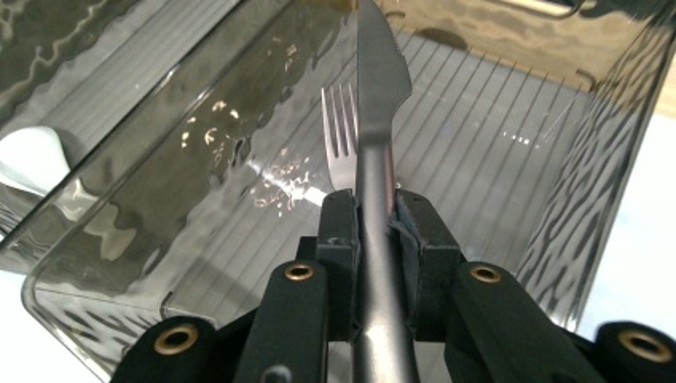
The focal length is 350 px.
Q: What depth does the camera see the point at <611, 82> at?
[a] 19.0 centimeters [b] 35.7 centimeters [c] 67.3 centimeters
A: a
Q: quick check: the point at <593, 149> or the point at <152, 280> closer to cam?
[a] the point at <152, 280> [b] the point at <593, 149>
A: b
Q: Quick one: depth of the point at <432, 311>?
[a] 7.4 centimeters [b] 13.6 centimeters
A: a
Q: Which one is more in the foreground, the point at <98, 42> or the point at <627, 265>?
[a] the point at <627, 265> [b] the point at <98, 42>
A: a
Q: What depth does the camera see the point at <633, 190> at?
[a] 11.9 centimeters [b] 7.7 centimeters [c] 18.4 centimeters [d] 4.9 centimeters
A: c
